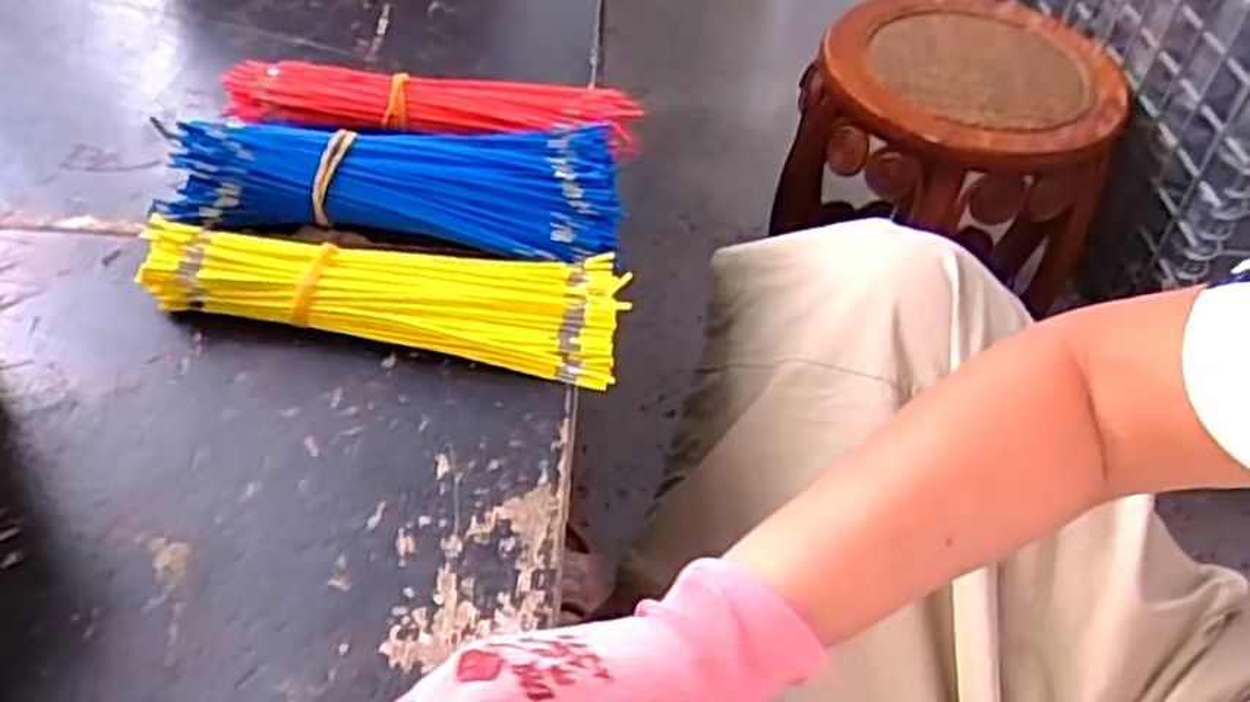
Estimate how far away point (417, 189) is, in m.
0.523
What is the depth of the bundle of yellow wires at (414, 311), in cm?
49.8
